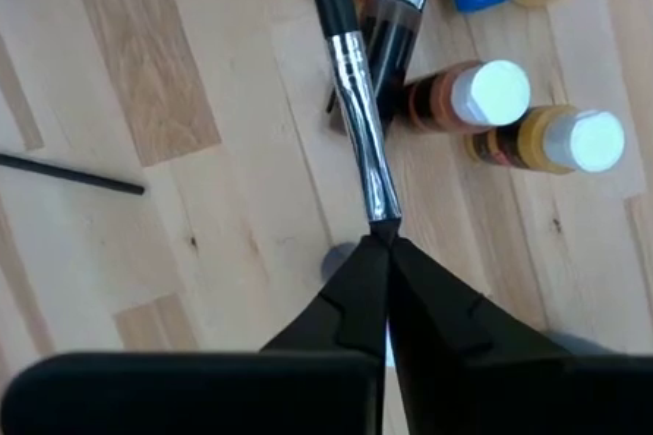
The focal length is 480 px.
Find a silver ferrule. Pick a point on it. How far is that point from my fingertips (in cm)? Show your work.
Where the fingertips would meet: pixel (386, 255), depth ~ 10.9 cm
Silver ferrule: pixel (346, 46), depth ~ 9.6 cm
Forward = object depth - fingertip depth = 9.6 - 10.9 = -1.3 cm
Right of the fingertips ~ -0.9 cm
Down from the fingertips ~ -4.4 cm
Distance = sqrt(forward**2 + right**2 + down**2) = sqrt((-1.3)**2 + (-0.9)**2 + (-4.4)**2) = 4.7 cm
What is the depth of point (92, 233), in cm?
26.2
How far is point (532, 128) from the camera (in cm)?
23.0
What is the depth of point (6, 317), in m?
0.258
